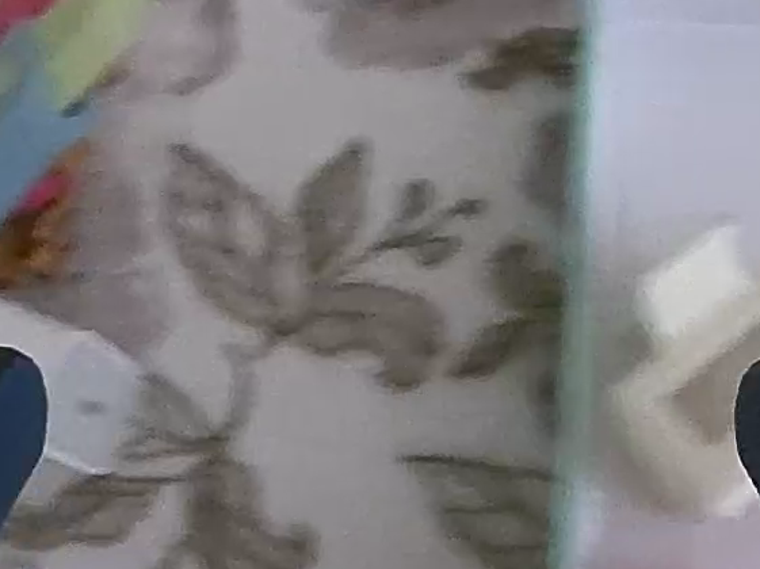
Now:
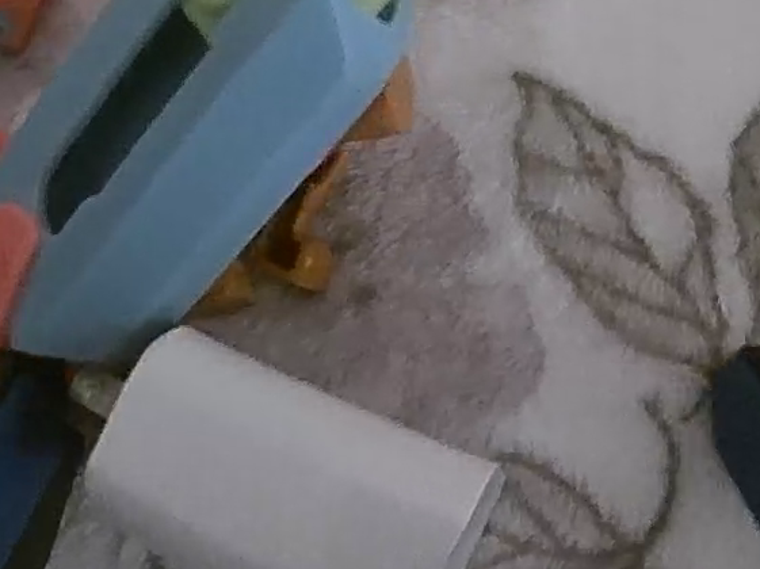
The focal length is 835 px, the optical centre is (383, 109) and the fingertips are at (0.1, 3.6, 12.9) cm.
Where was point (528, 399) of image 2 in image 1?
[161, 341]
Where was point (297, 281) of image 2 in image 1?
[37, 267]
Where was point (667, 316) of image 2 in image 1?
[247, 294]
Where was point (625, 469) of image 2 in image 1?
[211, 387]
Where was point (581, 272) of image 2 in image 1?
[199, 265]
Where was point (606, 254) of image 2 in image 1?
[215, 254]
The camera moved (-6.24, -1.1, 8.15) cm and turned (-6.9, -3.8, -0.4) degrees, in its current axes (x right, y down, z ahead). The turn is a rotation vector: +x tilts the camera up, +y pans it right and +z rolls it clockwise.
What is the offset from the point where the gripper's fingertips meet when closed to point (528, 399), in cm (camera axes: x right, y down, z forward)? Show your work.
Match in image 1: (161, 341)
Lens distortion: too large to triangulate
Depth ≈ 11.7 cm
Right of the camera ≈ 2.1 cm
Down from the camera ≈ 4.3 cm
From the fingertips = (right, down, depth) - fingertips = (2.1, 4.3, 11.7) - (0.1, 3.6, 12.9) = (2.0, 0.7, -1.2) cm
Is that point where the fingertips would close? maybe
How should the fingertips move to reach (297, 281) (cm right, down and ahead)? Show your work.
Match in image 1: (37, 267)
Lens distortion: too large to triangulate
Depth ≈ 12.4 cm
Right of the camera = (x - centre x) * depth / focal length = (297 - 383) * 12.4 / 835 = -1.3 cm
Down from the camera = (y - centre y) * depth / focal length = (281 - 109) * 12.4 / 835 = 2.6 cm
From the fingertips = (right, down, depth) - fingertips = (-1.3, 2.6, 12.4) - (0.1, 3.6, 12.9) = (-1.4, -1.0, -0.5) cm
Is that point where the fingertips would close? maybe
